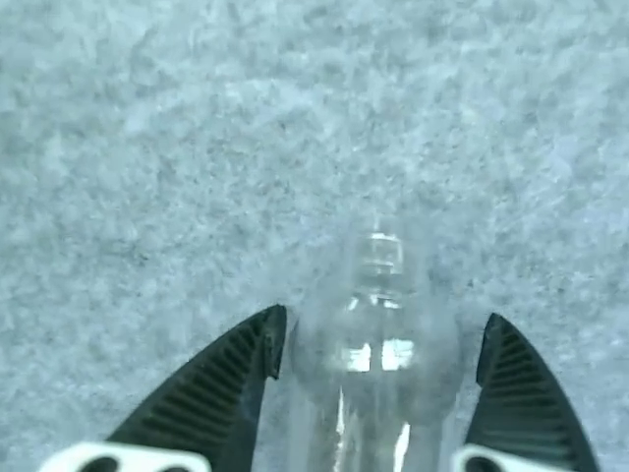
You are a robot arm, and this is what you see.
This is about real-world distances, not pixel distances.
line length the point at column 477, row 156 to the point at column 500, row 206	0.6 inches
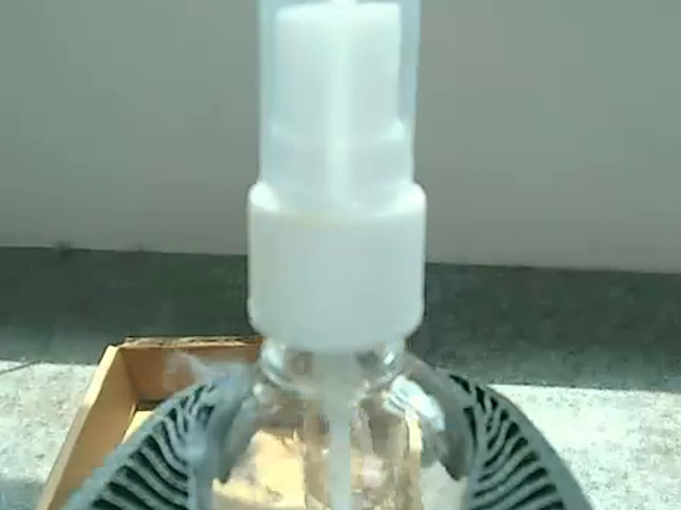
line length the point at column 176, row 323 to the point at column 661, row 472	11.4 inches
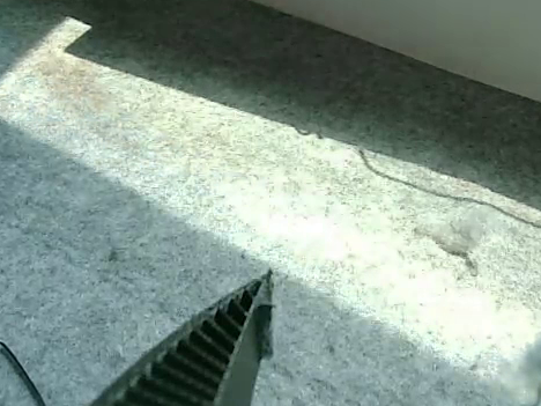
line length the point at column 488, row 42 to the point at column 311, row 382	11.5 inches
